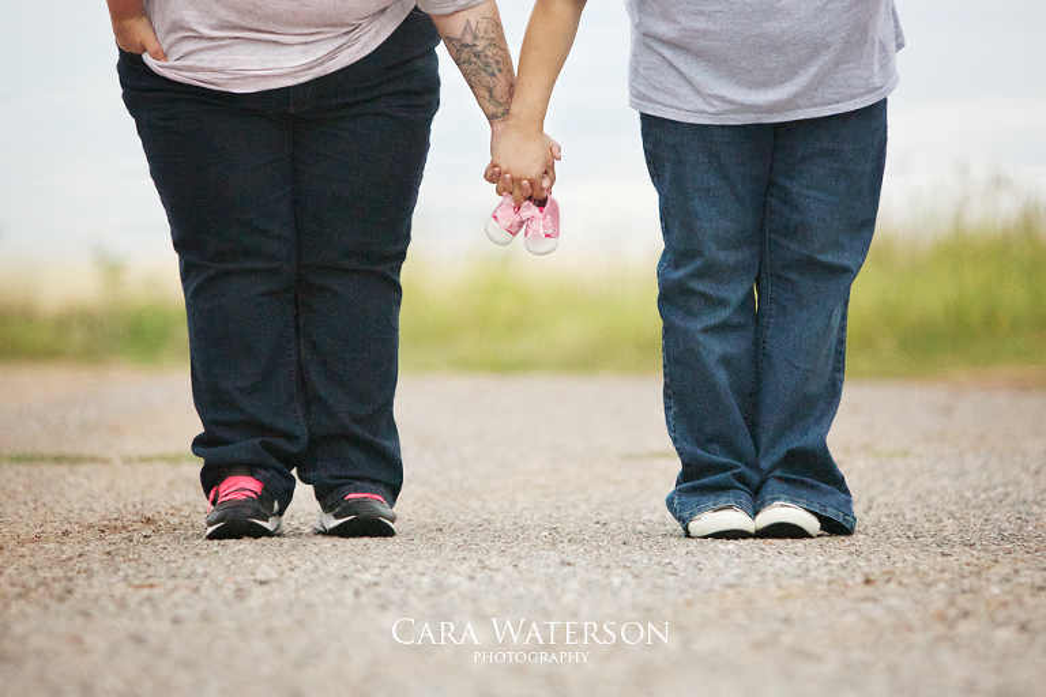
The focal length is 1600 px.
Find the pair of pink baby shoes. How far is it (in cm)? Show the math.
Pixel: (526, 221)
Endpoints: (486, 221), (559, 228)
Span in pixels = √((559 − 486)² + (228 − 221)²) = 73 px
Physical span ≈ 14.0 cm
Depth = focal length × physical span / span in pixels = 1600 × 14.0 / 73 = 306.8 cm
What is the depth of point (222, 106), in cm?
287.6
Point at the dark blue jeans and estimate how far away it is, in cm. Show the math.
Pixel: (293, 256)
Endpoints: (289, 501), (297, 85)
Span in pixels = √((297 − 289)² + (501 − 85)²) = 416 px
Physical span ≈ 77.1 cm
Depth = focal length × physical span / span in pixels = 1600 × 77.1 / 416 = 296.5 cm
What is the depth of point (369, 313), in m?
3.004
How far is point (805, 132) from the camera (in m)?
2.921
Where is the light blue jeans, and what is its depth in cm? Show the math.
Pixel: (760, 304)
Endpoints: (748, 512), (772, 124)
Span in pixels = √((772 − 748)² + (512 − 124)²) = 389 px
Physical span ≈ 71.6 cm
Depth = focal length × physical span / span in pixels = 1600 × 71.6 / 389 = 294.5 cm
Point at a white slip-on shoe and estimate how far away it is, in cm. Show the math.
Pixel: (786, 522)
Endpoints: (756, 520), (820, 524)
Span in pixels = √((820 − 756)² + (524 − 520)²) = 64 px
Physical span ≈ 11.5 cm
Depth = focal length × physical span / span in pixels = 1600 × 11.5 / 64 = 287.5 cm
